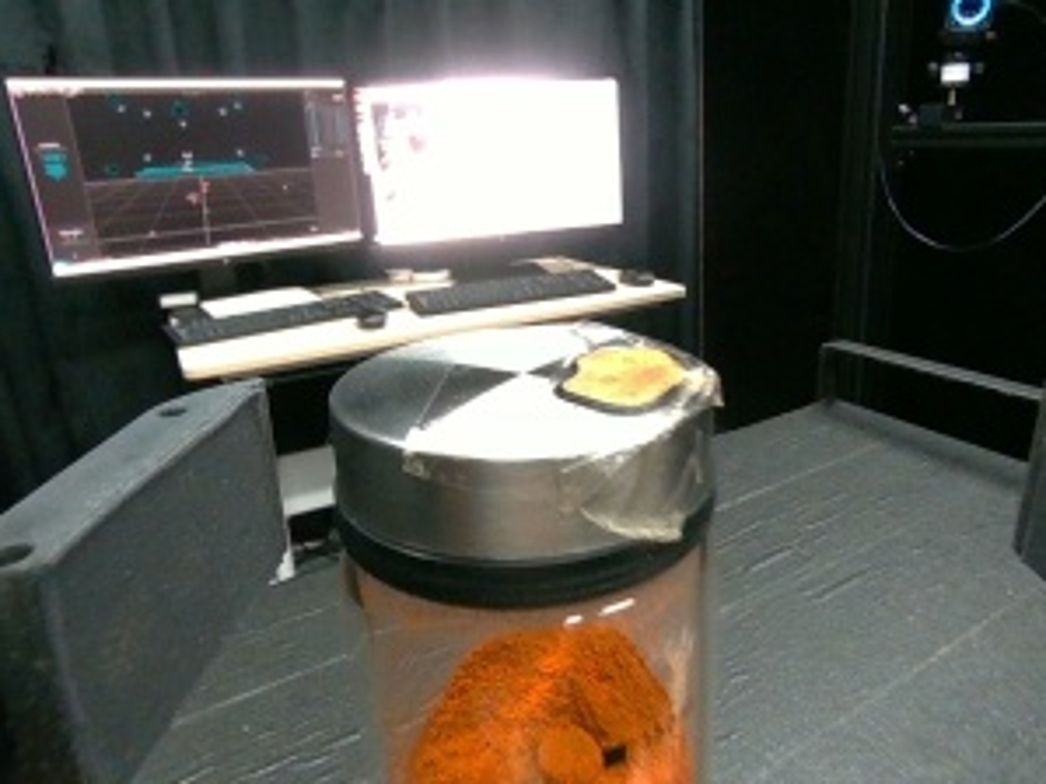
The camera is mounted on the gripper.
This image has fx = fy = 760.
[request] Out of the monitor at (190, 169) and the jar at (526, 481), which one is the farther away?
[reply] the monitor
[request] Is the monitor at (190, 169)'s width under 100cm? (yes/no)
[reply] yes
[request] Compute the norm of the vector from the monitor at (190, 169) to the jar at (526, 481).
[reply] 197cm
